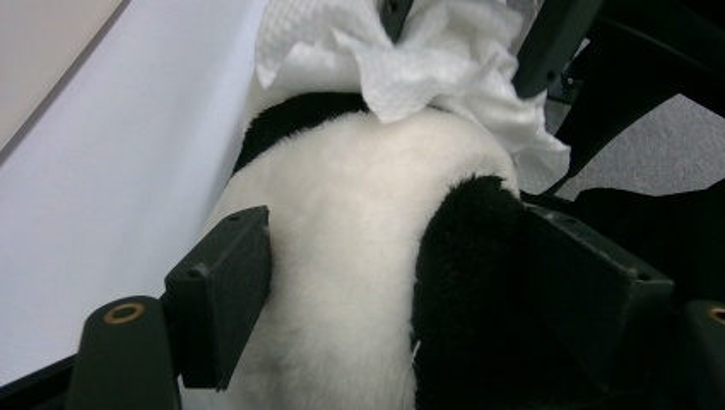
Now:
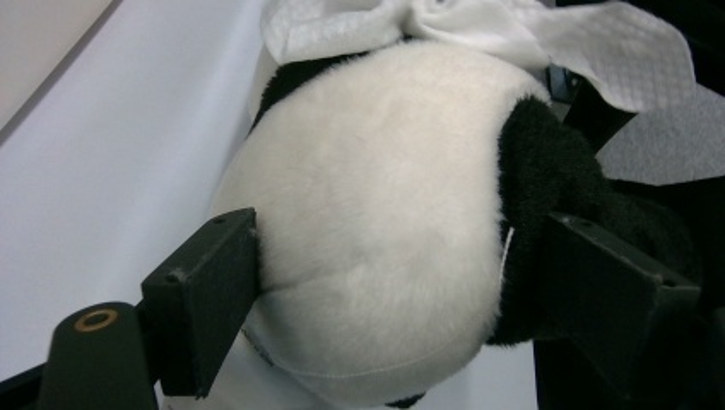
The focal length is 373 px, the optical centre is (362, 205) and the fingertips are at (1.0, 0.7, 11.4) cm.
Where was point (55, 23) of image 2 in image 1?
[59, 33]
